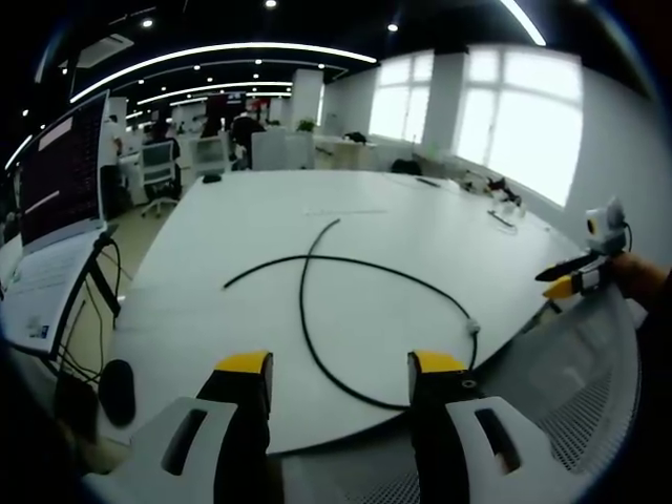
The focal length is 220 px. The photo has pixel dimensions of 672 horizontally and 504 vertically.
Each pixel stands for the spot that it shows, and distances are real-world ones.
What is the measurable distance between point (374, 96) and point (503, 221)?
13.121ft

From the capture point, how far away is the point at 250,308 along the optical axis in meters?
0.34

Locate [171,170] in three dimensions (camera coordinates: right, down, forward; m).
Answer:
(-2.088, -1.037, 2.034)

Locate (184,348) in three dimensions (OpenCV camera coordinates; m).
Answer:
(-0.226, 0.137, 0.244)

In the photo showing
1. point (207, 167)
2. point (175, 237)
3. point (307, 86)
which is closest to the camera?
point (175, 237)

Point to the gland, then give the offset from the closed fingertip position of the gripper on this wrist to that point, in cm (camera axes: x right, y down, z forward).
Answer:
(474,327), offset (23.4, 7.1, 21.2)

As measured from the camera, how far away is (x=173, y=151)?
6.307 ft

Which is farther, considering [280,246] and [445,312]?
[280,246]

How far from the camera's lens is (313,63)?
3.79 m

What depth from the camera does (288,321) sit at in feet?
1.06

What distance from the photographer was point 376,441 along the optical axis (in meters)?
0.19

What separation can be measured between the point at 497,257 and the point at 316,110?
566.6 cm

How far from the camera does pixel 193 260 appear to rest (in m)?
0.41

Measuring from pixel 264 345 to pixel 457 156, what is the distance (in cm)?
295.4

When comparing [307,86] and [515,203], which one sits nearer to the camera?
[515,203]

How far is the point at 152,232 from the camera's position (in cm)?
192.4

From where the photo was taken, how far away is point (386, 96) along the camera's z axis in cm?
326.7

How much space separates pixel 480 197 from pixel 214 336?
5.347 feet
